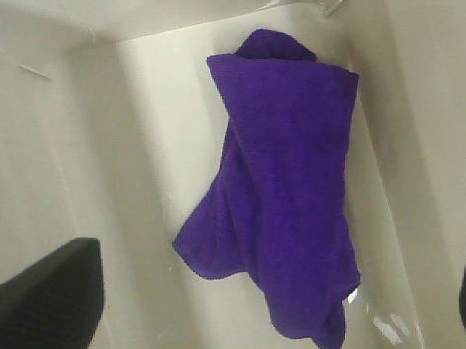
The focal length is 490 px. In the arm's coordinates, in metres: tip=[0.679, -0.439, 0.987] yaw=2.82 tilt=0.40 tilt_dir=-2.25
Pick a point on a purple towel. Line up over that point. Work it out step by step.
Purple towel: at (284, 184)
Spot straight below the gripper: (235, 200)
Gap right in the picture ~ 0.027 m
Gap up in the picture ~ 0.010 m
Picture right, in the arm's axes = (cos(yaw), sin(yaw)) = (cos(2.82), sin(2.82)) = (-0.949, 0.316)
Picture up, in the arm's axes = (-sin(yaw), cos(yaw)) = (-0.316, -0.949)
Move = gap right * picture right + gap up * picture up = 0.027 * (-0.949, 0.316) + 0.010 * (-0.316, -0.949) = (-0.029, -0.001) m
Target = tip + move = (0.679, -0.439) + (-0.029, -0.001) = (0.650, -0.440) m
Distance to move = sqrt((-0.029)**2 + (-0.001)**2) = 0.029 m
Lined up already (within 0.02 m)? 0.029 >= 0.02, so no
